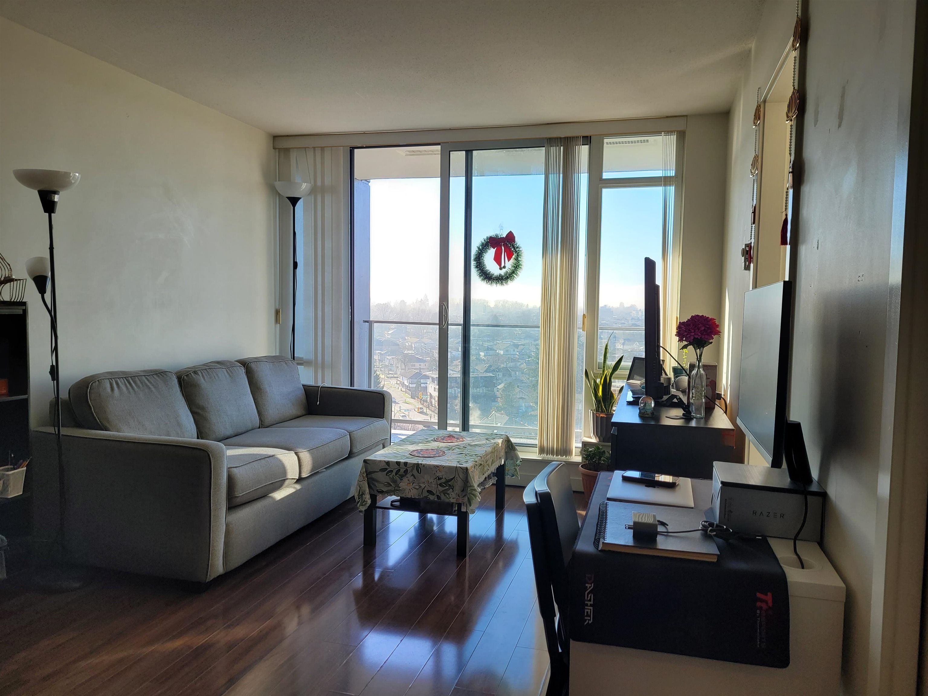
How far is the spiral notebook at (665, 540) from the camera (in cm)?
157.0
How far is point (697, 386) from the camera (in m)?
3.181
